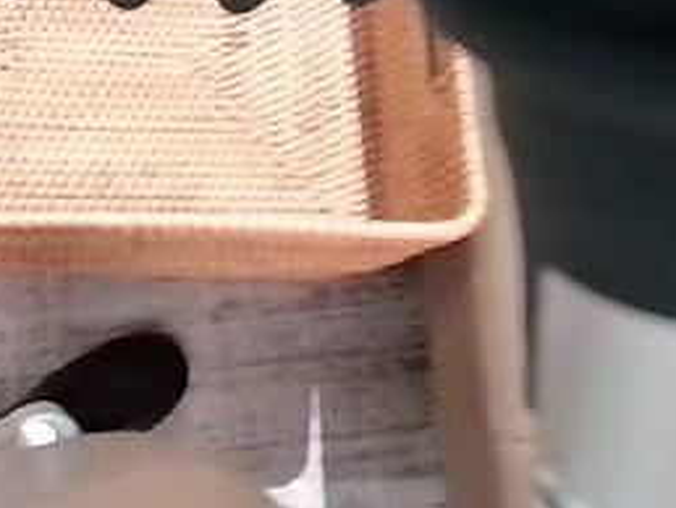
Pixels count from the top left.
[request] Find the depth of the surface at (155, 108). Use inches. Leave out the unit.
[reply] 22.2
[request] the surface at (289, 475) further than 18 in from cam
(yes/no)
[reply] Yes
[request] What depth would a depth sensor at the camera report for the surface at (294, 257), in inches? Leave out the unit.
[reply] 19.1
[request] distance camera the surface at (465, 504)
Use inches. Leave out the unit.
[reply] 20.0
